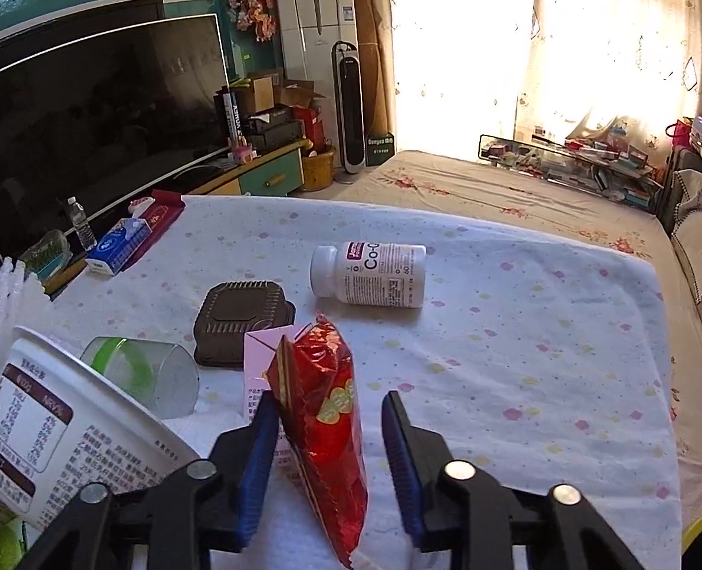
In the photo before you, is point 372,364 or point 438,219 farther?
point 438,219

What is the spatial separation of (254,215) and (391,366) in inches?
9.58

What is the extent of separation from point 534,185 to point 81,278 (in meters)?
2.181

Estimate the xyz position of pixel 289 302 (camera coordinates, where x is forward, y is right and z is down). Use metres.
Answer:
(0.274, -0.047, 0.013)

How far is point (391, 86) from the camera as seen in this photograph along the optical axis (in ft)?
8.089

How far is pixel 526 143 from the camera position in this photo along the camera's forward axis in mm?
2102

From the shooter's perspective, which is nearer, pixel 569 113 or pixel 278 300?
pixel 278 300

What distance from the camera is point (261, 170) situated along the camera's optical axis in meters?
1.874

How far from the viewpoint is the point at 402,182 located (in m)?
1.924

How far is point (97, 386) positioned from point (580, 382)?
268mm

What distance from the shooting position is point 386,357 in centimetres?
24.1

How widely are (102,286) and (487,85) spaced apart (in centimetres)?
267.3

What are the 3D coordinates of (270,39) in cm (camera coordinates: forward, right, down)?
(202.1, -51.7, -170.1)

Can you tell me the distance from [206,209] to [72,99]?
1.445 metres

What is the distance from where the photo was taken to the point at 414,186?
185.8 centimetres

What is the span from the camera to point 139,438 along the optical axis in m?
0.085

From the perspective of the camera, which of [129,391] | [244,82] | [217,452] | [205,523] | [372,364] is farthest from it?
[244,82]

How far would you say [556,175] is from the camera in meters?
1.985

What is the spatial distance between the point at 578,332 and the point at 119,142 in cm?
185.3

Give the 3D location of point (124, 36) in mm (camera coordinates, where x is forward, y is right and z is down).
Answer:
(1161, -1041, -1224)

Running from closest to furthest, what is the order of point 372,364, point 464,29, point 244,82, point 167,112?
point 372,364
point 167,112
point 244,82
point 464,29

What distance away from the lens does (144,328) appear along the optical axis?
0.274m
